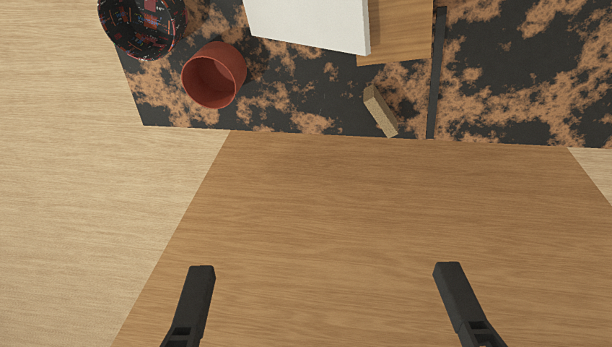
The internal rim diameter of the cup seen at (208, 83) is 79mm.
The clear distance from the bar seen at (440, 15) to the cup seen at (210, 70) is 282mm.
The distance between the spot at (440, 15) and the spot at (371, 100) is 142mm.
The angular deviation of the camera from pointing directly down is 40 deg.
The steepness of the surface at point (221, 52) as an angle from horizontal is 90 deg.
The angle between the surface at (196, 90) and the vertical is 0 deg.
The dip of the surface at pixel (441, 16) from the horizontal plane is 0 deg.
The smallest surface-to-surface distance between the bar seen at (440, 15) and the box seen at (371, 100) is 48mm.
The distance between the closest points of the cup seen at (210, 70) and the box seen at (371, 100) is 188mm.
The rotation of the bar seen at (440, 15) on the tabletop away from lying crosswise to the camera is 82 deg.
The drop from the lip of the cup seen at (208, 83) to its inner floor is 56mm.
